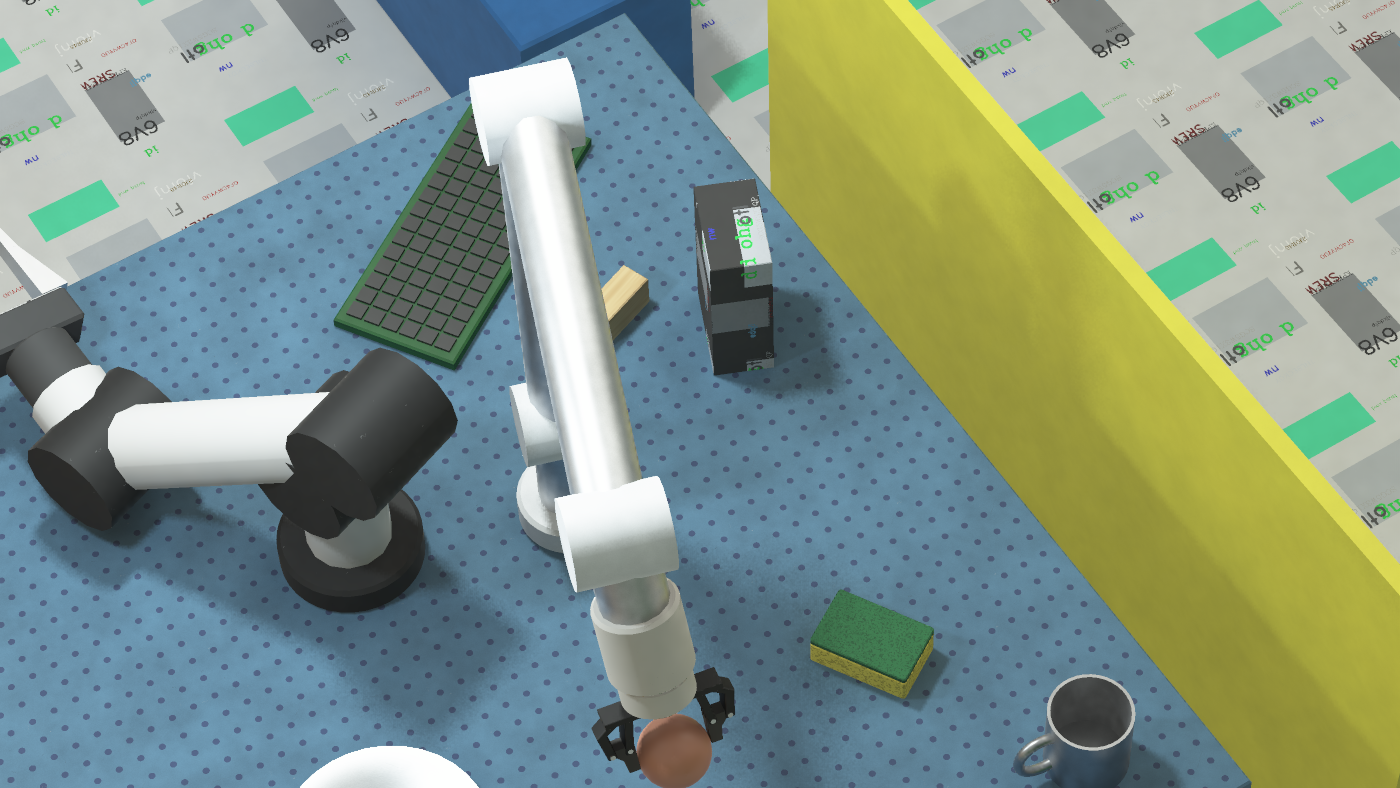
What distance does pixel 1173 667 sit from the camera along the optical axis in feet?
13.348

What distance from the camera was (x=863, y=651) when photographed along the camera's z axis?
3580 millimetres

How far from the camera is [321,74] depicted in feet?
16.365

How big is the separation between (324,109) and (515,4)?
0.408 meters

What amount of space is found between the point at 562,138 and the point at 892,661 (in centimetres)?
61.6

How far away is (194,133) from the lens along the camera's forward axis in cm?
493.9

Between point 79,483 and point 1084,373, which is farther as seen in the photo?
point 1084,373

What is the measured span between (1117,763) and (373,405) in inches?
28.43

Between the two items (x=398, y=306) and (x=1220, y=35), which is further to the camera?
(x=1220, y=35)

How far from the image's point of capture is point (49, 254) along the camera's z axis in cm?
483.6

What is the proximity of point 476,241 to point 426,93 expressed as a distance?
3.655 ft

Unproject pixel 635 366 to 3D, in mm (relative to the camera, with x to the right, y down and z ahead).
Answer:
(-62, -26, 3809)

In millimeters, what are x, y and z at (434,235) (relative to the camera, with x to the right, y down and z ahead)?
(-259, -154, 3884)

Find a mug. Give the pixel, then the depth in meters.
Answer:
[1084, 735], 3.559 meters

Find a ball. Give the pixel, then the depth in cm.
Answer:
(674, 751), 321.7 cm

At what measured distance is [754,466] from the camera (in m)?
3.739

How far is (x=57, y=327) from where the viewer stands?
3701 mm

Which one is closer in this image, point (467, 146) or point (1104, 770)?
point (1104, 770)

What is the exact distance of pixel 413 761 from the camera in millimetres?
3549
